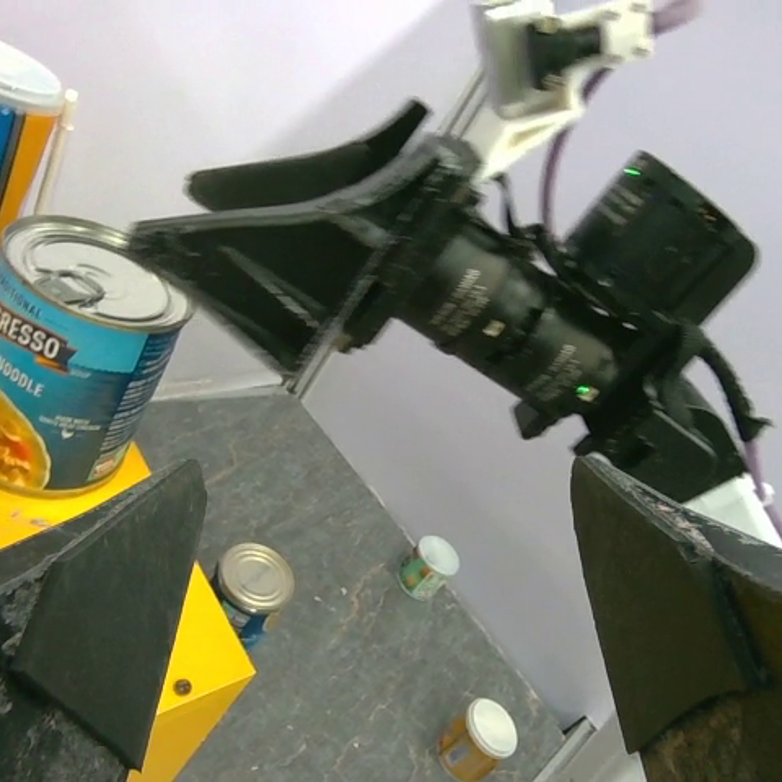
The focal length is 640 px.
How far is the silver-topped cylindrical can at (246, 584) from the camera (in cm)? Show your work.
Real span: about 8.0 cm
Endpoints: (220, 558), (276, 614)
Span in the image = sqrt((276 - 220)^2 + (614 - 558)^2) = 79 px
Distance = focal length * real span / span in the image = 640 * 8.0 / 79 = 64.8 cm
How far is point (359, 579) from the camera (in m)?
0.889
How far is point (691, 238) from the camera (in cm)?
25.3
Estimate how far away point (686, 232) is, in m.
0.252
